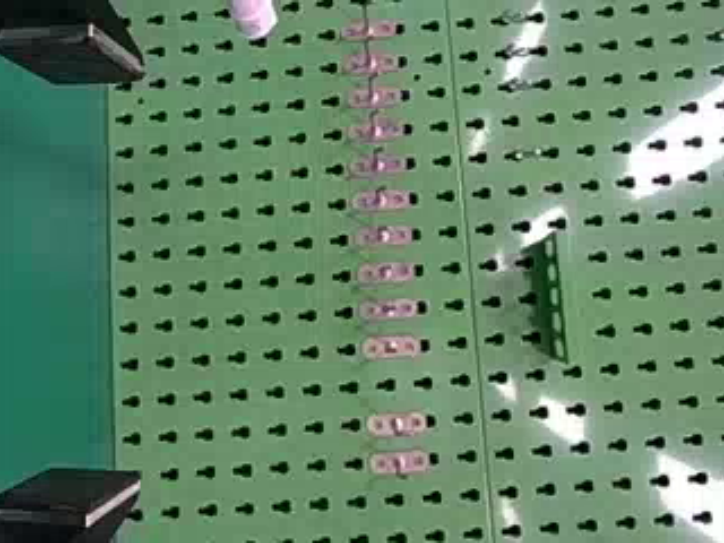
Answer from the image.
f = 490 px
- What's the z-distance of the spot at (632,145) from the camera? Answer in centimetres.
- 65.5cm
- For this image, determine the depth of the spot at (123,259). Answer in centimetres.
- 70.9cm
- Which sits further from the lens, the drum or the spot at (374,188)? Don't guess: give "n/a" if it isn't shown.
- n/a
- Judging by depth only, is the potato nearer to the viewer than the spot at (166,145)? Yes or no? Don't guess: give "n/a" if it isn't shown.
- n/a
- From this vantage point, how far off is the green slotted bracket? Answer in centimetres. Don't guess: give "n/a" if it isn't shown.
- 58.3cm
